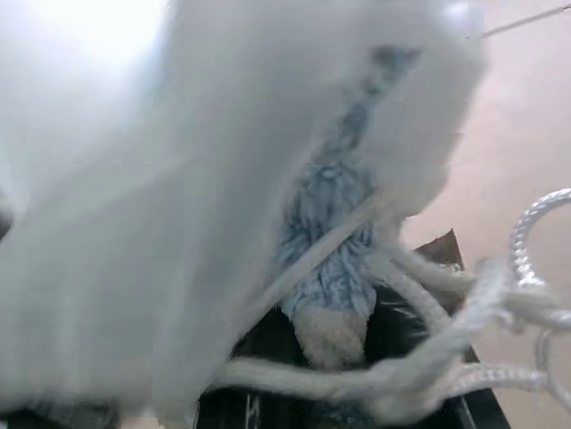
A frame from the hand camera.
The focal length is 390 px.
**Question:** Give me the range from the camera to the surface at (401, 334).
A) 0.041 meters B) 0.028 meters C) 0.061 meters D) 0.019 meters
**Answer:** C) 0.061 meters

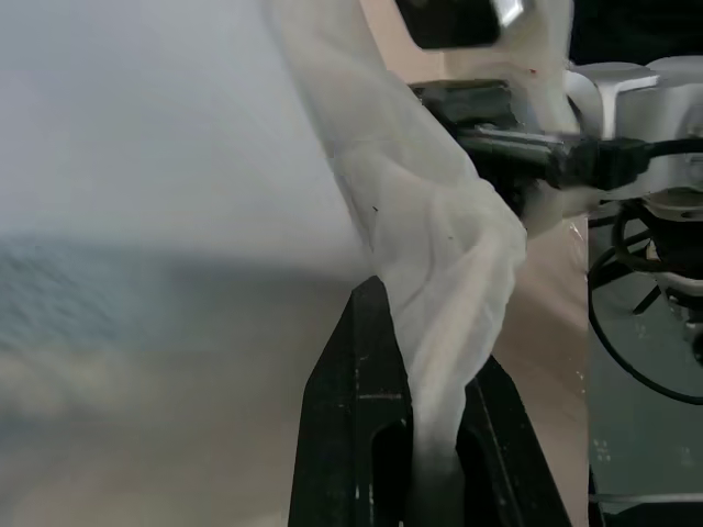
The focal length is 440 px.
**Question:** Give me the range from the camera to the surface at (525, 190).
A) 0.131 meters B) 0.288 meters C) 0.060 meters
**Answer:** A) 0.131 meters

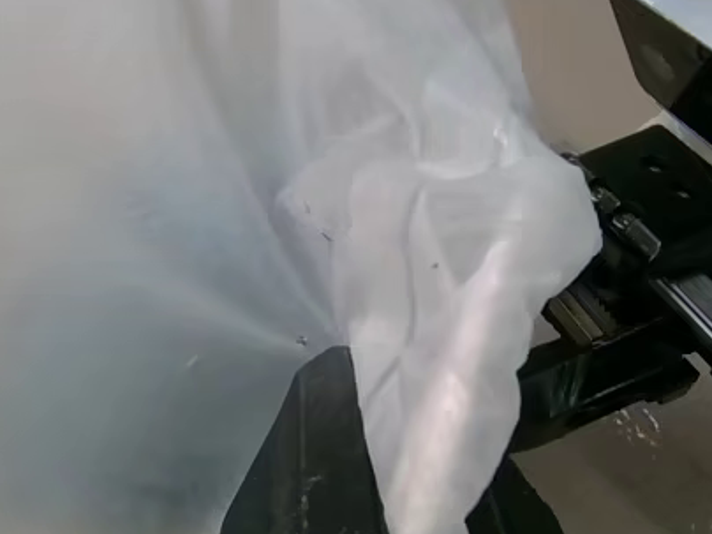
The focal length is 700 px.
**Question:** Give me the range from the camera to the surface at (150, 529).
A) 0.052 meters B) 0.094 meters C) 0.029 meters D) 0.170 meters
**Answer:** B) 0.094 meters

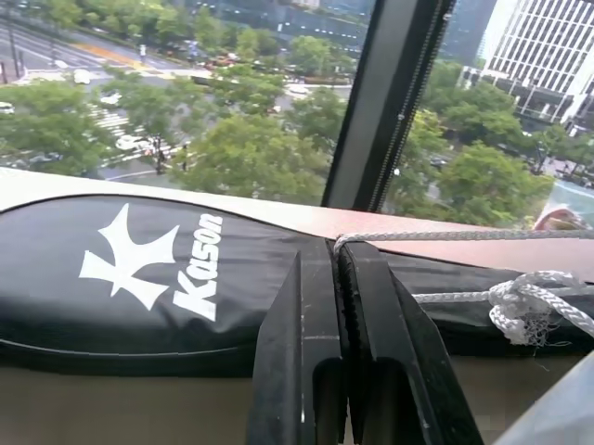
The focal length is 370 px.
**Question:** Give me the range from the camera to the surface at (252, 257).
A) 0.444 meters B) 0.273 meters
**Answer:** B) 0.273 meters

